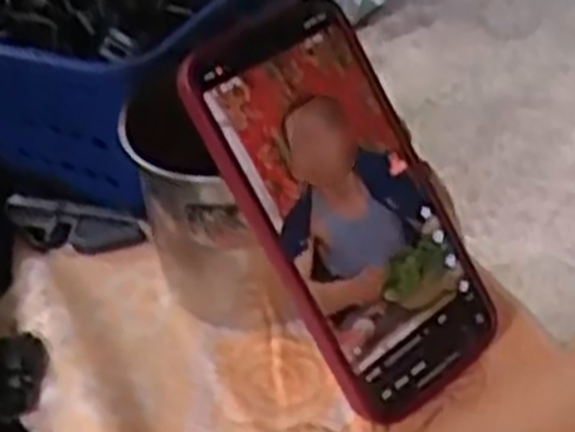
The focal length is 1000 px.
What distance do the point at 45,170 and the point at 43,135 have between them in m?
0.025

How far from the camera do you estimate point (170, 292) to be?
45.5cm

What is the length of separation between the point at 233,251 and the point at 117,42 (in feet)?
0.367

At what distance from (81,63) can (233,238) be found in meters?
0.101

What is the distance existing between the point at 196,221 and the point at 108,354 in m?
0.074

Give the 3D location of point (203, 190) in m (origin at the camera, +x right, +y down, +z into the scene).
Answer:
(-0.032, -0.010, 0.390)

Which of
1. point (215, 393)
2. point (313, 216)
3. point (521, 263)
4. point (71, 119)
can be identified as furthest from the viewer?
point (521, 263)

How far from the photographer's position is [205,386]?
420 millimetres

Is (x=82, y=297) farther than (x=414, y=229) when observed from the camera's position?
Yes

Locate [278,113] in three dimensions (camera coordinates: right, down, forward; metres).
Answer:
(-0.003, -0.037, 0.369)

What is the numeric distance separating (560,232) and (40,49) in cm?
116.4

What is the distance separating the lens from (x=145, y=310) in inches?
18.00

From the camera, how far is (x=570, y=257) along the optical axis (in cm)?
145.4

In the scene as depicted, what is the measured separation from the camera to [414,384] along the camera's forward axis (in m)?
0.399

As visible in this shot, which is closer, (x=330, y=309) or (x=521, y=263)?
(x=330, y=309)

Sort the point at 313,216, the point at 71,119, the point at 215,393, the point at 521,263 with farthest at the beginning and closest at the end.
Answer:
the point at 521,263, the point at 71,119, the point at 215,393, the point at 313,216

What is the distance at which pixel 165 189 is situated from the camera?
0.403 metres

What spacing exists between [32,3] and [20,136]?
2.62 inches

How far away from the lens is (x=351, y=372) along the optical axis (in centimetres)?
38.3

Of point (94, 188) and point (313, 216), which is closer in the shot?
point (313, 216)

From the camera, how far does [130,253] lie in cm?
47.8

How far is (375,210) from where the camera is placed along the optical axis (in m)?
0.393

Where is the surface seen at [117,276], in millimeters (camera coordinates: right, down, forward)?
(-79, 28, 475)
